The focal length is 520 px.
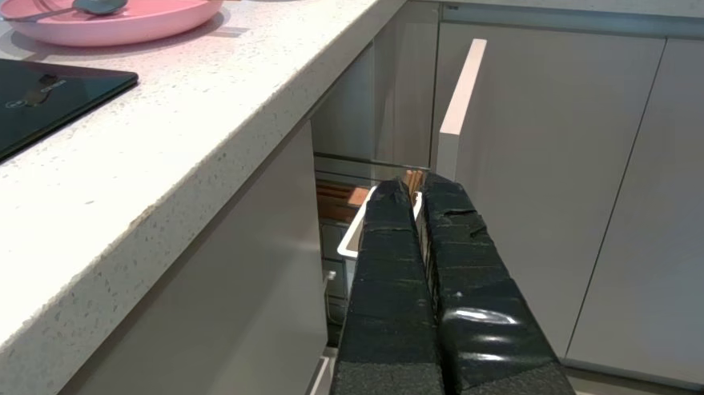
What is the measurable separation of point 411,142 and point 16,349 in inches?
29.43

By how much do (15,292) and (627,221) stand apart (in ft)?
2.838

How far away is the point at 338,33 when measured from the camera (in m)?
0.468

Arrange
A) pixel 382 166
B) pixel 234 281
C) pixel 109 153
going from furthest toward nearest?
1. pixel 382 166
2. pixel 234 281
3. pixel 109 153

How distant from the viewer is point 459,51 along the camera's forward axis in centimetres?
77.9

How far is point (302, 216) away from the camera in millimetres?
521

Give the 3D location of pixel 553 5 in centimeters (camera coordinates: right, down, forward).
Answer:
(27.2, -26.1, 70.4)

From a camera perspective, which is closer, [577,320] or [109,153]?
[109,153]

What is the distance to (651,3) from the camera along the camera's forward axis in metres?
0.664

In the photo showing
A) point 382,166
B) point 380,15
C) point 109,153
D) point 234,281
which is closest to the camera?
point 109,153

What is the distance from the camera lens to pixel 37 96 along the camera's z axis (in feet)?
1.110

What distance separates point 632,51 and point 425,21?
289 millimetres

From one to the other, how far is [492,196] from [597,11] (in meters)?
0.330

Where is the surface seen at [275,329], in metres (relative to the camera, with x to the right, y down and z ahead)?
(-0.072, 0.124, 0.485)

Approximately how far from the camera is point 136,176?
0.263 m

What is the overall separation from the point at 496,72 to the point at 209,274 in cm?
58.2

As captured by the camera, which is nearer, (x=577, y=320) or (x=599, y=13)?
(x=599, y=13)

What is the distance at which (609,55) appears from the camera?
0.718 m

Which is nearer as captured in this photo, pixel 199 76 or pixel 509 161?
pixel 199 76

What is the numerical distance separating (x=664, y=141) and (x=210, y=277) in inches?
27.57

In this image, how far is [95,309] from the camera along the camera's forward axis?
21.9cm

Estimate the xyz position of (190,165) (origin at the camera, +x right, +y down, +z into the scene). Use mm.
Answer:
(-84, -17, 274)

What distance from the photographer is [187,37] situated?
0.464 metres
